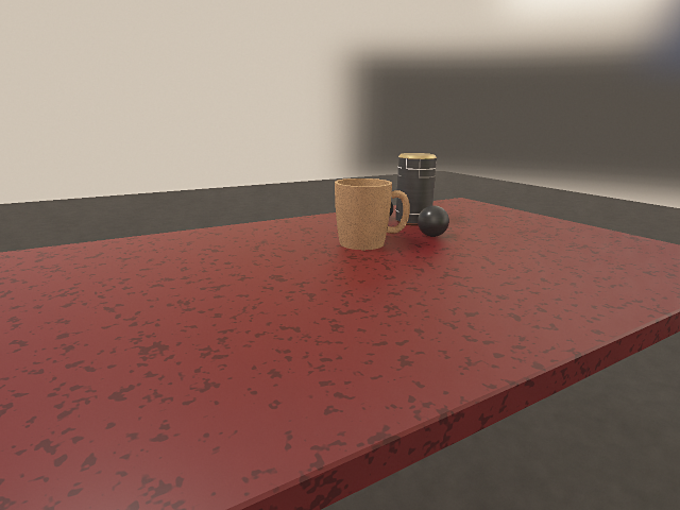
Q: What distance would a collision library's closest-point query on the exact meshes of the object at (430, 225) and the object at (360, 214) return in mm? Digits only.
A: 45
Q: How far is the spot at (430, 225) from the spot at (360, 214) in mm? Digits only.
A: 133
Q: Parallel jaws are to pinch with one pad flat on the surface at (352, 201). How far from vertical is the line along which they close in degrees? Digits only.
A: 88
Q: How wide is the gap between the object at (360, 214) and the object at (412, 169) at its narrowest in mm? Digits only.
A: 102
